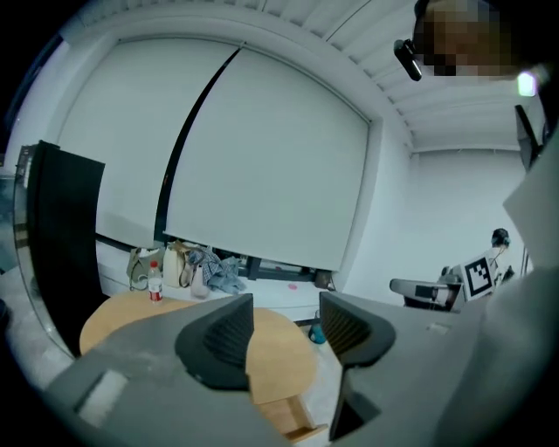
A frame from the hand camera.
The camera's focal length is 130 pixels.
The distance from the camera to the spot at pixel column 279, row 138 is 98 centimeters.
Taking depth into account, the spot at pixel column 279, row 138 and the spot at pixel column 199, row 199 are 81 centimeters apart.
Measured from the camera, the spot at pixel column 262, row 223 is 106 centimeters away.
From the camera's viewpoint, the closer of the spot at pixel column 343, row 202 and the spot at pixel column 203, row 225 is the spot at pixel column 203, row 225.
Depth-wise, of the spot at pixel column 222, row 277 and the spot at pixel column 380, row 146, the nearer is the spot at pixel column 222, row 277.
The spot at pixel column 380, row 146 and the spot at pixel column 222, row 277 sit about 199 centimeters from each other.
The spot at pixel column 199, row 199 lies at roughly 89 centimeters from the camera.
